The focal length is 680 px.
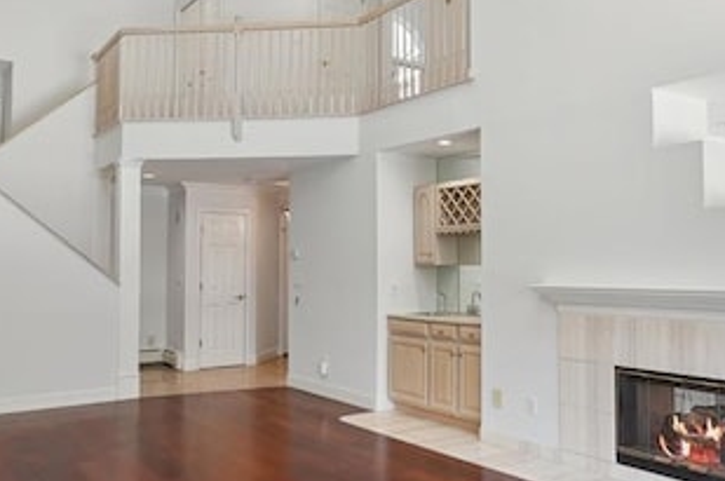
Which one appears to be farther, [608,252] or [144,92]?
[144,92]

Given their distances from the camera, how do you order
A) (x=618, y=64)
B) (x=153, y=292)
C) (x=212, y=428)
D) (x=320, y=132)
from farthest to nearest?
(x=153, y=292), (x=320, y=132), (x=212, y=428), (x=618, y=64)

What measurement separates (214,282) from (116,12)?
12.8 ft

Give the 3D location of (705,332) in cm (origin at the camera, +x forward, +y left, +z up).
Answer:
(380, -201, -54)

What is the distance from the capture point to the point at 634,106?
4248mm

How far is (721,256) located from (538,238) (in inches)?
54.0

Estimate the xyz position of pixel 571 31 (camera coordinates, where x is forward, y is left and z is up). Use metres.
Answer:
(4.68, -1.46, 1.44)

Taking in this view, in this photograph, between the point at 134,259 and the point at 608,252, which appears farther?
the point at 134,259

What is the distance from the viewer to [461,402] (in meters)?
5.72

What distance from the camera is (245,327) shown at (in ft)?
32.5

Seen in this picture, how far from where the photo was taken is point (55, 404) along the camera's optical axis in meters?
6.92

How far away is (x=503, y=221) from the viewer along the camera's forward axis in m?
5.15

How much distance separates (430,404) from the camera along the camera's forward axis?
6022 mm

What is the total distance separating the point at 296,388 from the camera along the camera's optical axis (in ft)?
25.2

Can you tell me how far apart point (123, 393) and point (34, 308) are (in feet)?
3.95

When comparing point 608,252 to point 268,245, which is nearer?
point 608,252

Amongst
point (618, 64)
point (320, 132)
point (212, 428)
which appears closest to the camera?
point (618, 64)

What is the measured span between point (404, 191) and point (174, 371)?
4362mm

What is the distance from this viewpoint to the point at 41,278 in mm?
6957

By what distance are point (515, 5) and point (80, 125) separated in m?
5.40

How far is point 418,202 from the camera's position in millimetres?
6714

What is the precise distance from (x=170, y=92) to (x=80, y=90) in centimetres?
189

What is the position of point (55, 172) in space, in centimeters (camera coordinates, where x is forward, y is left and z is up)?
(815, 343, 75)
